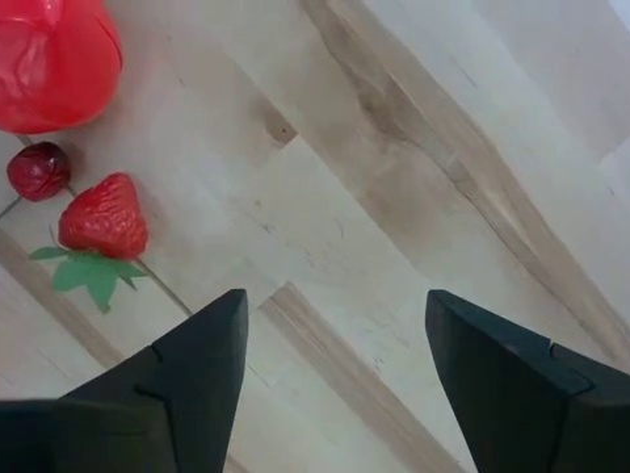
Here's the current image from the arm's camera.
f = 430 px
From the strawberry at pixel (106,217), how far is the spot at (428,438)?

My estimate is 169 mm.

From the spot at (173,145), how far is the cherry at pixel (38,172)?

My estimate is 51 mm.

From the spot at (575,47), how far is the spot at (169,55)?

My estimate is 168 mm.

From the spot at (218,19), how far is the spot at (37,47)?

My estimate is 72 mm.

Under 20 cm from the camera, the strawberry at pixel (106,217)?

Yes.

